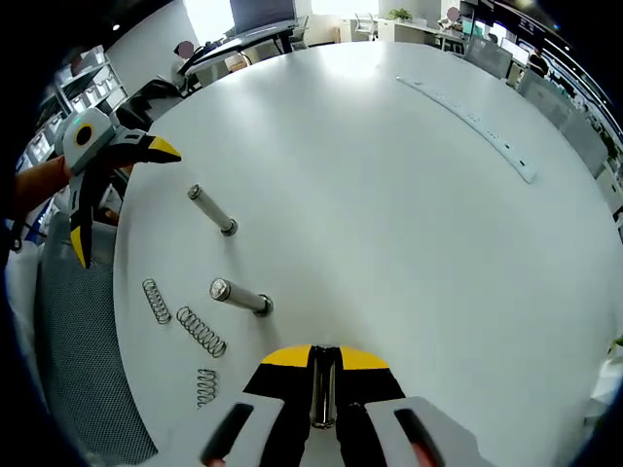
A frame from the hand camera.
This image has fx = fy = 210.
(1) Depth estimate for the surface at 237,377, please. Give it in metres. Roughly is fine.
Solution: It's 0.13 meters away.
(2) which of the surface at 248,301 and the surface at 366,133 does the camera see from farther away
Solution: The surface at 366,133 sits farther back.
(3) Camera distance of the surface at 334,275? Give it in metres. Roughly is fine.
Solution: Estimated at 0.15 meters.
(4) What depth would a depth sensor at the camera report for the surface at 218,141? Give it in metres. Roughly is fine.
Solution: Its depth is about 0.24 meters.
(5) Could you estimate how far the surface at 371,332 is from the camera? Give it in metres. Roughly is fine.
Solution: Its depth is about 0.13 meters.
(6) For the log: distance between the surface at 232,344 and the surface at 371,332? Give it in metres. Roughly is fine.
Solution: Looks like 0.10 meters.
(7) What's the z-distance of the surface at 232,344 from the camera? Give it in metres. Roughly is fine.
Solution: I'd estimate 0.14 meters.
